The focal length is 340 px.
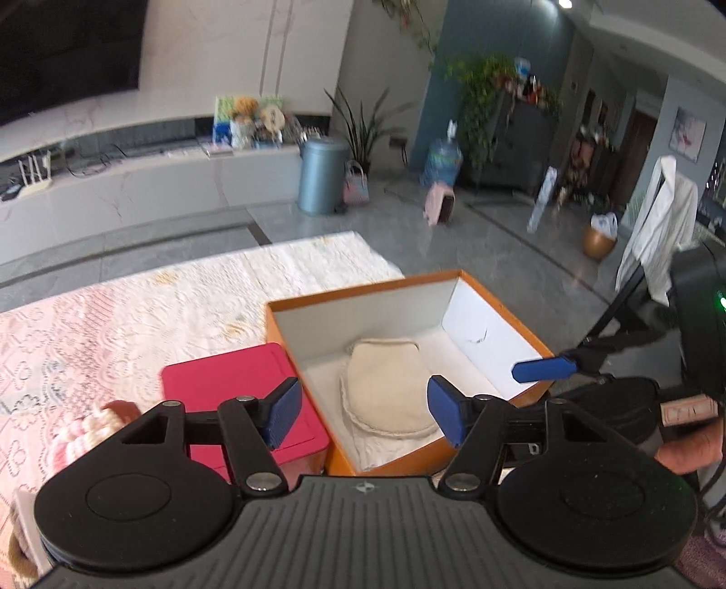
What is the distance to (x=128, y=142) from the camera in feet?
4.304

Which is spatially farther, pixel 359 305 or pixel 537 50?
pixel 537 50

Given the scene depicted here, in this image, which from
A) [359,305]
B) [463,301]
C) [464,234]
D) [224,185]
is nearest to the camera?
[359,305]

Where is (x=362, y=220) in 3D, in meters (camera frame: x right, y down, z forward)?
(-0.010, -0.449, 1.841)

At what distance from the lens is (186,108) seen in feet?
4.562

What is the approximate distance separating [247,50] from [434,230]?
4.883 ft

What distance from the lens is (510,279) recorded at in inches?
65.36

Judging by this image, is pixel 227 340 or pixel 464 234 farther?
pixel 464 234

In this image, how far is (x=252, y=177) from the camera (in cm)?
164.0

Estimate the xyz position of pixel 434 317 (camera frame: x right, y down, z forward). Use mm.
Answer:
(105, 24, 512)

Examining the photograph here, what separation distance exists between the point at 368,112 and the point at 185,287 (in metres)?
1.985

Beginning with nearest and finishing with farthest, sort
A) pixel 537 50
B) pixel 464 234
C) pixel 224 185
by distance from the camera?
1. pixel 224 185
2. pixel 464 234
3. pixel 537 50

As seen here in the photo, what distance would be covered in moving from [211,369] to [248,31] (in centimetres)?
186.0

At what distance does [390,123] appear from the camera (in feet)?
7.152

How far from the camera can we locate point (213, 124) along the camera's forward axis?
153.4cm

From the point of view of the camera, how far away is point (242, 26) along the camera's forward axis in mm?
1249

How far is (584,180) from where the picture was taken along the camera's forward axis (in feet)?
12.757

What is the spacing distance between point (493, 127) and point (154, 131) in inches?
94.00

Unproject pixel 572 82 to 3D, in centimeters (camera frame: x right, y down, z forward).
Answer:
(244.2, -258.4, 281.8)

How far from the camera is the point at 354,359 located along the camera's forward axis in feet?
1.410

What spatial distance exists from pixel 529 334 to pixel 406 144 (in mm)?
2341

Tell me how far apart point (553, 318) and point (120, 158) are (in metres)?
2.339

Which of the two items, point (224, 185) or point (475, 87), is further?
point (475, 87)
